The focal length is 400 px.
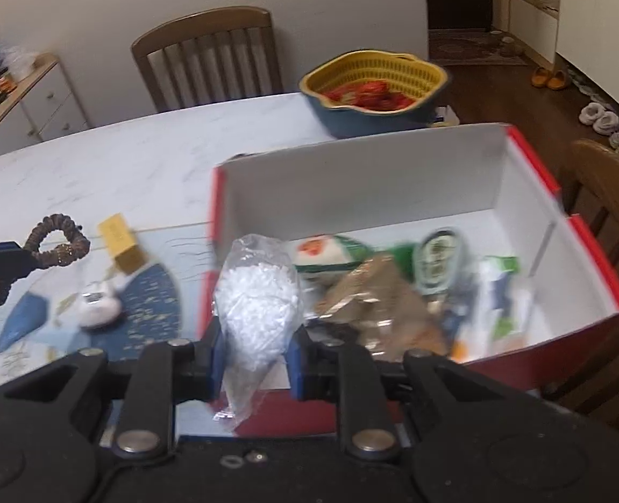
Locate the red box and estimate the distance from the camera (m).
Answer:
(599,263), 0.229 m

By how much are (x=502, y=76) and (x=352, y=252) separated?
2429 millimetres

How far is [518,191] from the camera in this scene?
0.343 meters

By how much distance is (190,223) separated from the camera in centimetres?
46.1

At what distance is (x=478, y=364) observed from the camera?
0.200m

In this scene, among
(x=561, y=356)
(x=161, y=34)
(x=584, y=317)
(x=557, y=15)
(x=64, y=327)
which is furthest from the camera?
(x=557, y=15)

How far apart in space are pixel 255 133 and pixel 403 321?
0.400 m

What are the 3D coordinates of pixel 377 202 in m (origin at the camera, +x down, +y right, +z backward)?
(-0.048, 0.068, -0.392)

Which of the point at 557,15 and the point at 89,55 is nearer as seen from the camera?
the point at 89,55

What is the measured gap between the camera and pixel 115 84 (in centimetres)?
122.7

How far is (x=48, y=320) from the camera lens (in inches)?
15.06

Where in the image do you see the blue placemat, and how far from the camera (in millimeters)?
[153, 301], 388 millimeters

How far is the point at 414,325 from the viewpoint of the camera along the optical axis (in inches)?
10.88

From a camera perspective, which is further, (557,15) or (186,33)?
(557,15)

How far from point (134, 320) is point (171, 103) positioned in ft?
3.559

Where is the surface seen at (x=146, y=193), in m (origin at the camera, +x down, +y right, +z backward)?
(-0.079, -0.223, -0.512)

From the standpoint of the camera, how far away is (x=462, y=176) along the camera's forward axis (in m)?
0.375

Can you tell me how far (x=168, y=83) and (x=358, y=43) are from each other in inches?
25.98

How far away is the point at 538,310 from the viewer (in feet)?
1.069
